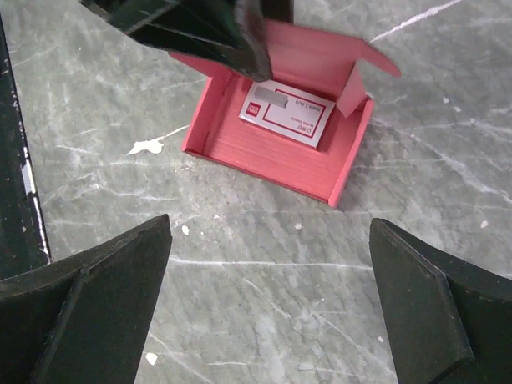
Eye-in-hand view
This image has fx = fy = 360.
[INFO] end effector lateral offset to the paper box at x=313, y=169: 28 mm to the right
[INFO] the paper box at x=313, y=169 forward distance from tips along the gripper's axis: 108 mm
